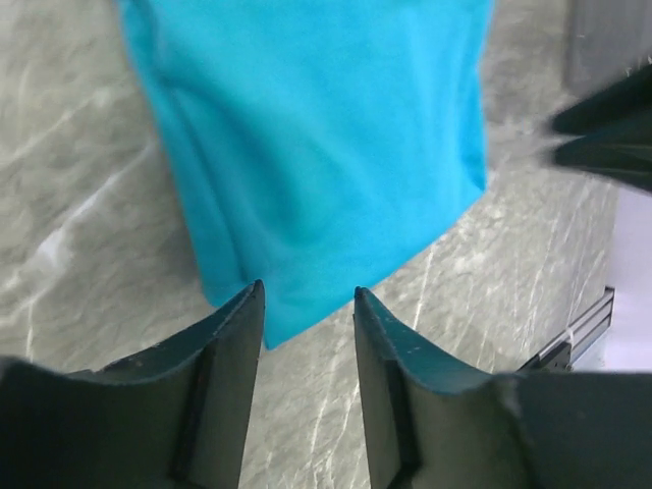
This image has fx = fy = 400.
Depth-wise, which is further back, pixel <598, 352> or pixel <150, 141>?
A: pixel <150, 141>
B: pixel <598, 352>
B
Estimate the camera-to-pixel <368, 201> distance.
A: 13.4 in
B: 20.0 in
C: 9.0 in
C
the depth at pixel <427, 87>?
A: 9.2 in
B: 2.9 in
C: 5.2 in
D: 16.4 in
A
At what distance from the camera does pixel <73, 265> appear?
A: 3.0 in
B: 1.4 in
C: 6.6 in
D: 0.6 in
C
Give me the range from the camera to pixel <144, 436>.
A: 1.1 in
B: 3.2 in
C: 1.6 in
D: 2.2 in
D
